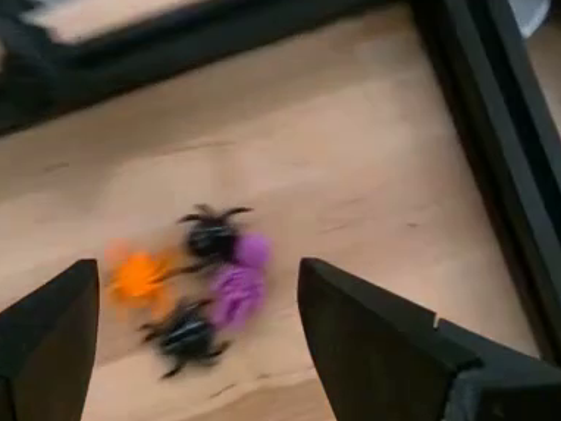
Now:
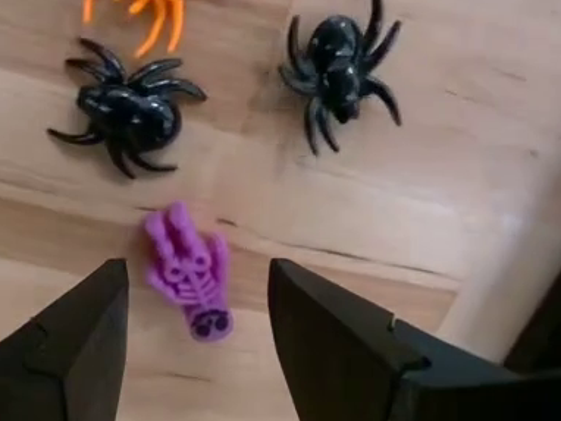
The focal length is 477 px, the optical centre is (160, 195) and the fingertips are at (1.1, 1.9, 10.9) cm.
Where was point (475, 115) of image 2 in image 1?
[356, 230]
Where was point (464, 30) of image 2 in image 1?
[309, 200]
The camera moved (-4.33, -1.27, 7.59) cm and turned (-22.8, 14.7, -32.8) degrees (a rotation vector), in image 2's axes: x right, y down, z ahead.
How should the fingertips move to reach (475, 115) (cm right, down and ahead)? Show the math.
In image 1: (356, 230)
Lens distortion: small
Without the rotation = (356, 230) rotated by (22.8, -14.7, 32.8) degrees = (236, 113)
Parallax in x = 236 - 475 = -239 px
Pixels from centre = 236 - 160 = 76 px
Depth = (focal length × move right - pixels from centre × move ahead) / parallax = (477 × (-4.33) - 76 × 7.59) / (-239) = (-2065.41 - 576.84) / (-239) = -2642.25 / (-239) = 11.1 cm
Right of the camera = (x - centre x) × depth / focal length = (475 - 160) × 11.1 / 477 = 7.3 cm
Down from the camera = (y - centre y) × depth / focal length = (115 - 195) × 11.1 / 477 = -1.9 cm
Offset = (right, down, depth) - fingertips = (7.3, -1.9, 11.1) - (1.1, 1.9, 10.9) = (6.2, -3.8, 0.2) cm
If I closed now, would that point be between the fingertips? no
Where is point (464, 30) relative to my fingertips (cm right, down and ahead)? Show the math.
In image 1: (309, 200)
Lens distortion: small
Without the rotation = (309, 200) rotated by (22.8, -14.7, 32.8) degrees = (218, 63)
Parallax in x = 218 - 464 = -246 px
Pixels from centre = 218 - 160 = 58 px
Depth = (focal length × move right - pixels from centre × move ahead) / parallax = (477 × (-4.33) - 58 × 7.59) / (-246) = (-2065.41 - 440.22) / (-246) = -2505.63 / (-246) = 10.2 cm
Right of the camera = (x - centre x) × depth / focal length = (464 - 160) × 10.2 / 477 = 6.5 cm
Down from the camera = (y - centre y) × depth / focal length = (30 - 195) × 10.2 / 477 = -3.5 cm
Offset = (right, down, depth) - fingertips = (6.5, -3.5, 10.2) - (1.1, 1.9, 10.9) = (5.4, -5.4, -0.7) cm
If I closed now, would that point be between the fingertips? no
